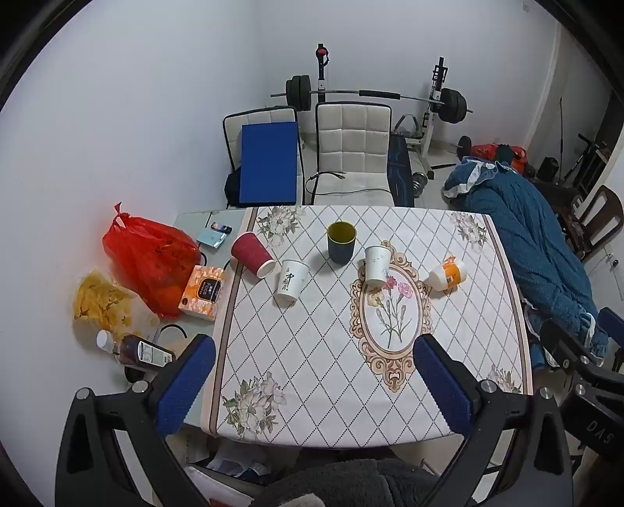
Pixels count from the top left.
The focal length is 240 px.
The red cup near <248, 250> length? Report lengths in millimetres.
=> Roughly 127 mm
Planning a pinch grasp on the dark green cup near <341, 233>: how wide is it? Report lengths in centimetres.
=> Roughly 6.6 cm
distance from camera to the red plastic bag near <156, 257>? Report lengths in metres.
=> Roughly 0.525 m
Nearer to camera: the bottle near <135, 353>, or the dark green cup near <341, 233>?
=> The bottle
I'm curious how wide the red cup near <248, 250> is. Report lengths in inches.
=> Roughly 2.8 in
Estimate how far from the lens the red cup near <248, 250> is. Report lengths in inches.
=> Roughly 23.8 in
